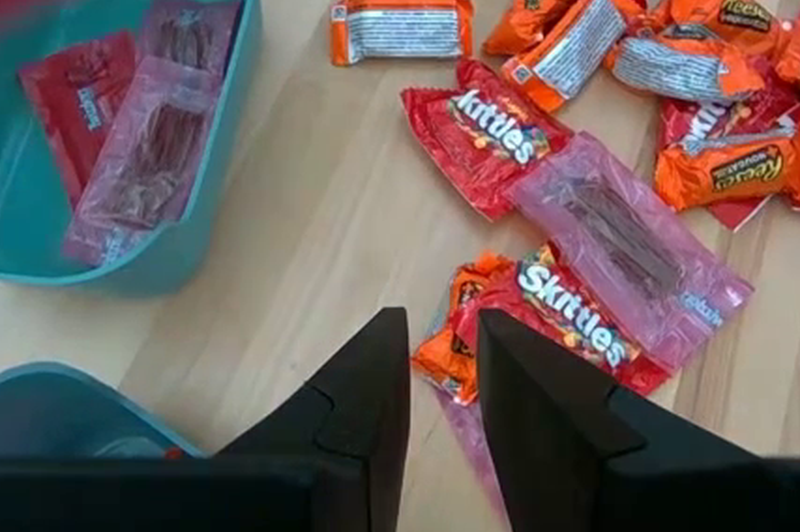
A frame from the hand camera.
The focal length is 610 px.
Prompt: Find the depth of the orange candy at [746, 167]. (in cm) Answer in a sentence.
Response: The orange candy at [746, 167] sits about 28.0 cm away.

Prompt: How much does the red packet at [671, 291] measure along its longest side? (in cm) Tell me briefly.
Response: About 11.1 cm.

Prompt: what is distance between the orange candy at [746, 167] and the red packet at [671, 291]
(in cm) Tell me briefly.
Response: roughly 6.7 cm

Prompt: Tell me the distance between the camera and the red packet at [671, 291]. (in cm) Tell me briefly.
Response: Roughly 28.1 cm.

